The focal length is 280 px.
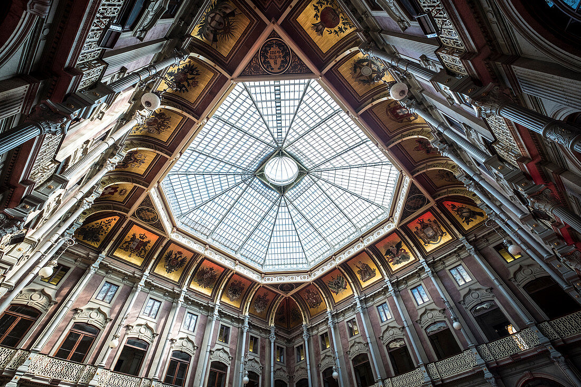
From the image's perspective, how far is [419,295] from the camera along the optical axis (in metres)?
20.2

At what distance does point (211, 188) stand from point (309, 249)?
445 inches

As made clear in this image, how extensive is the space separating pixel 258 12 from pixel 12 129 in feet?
36.2

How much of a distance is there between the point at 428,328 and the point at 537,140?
1503cm

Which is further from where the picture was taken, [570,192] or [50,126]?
[570,192]

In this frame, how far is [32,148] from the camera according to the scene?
7371 mm

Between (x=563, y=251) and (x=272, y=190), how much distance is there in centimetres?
2040

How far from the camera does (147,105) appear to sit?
35.6 feet

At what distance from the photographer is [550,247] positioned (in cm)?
1195

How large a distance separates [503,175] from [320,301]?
2064cm

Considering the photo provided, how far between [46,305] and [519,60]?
23796mm

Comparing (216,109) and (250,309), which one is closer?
(216,109)

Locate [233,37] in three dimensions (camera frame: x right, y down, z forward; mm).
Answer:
(-2814, -7676, 13734)

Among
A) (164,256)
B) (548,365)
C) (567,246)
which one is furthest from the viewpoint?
(164,256)

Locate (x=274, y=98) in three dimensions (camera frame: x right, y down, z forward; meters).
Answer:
(-1.16, -6.83, 20.09)

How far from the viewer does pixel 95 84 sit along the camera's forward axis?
785 cm

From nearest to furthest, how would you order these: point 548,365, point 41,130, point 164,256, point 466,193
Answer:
point 41,130 → point 548,365 → point 466,193 → point 164,256

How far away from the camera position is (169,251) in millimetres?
22656

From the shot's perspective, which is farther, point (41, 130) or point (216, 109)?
point (216, 109)

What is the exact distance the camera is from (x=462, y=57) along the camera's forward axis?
7707 millimetres

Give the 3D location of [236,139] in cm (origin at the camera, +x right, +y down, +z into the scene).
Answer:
(-430, -432, 2223)

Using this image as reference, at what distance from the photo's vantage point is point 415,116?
52.8 ft

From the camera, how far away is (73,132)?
886cm
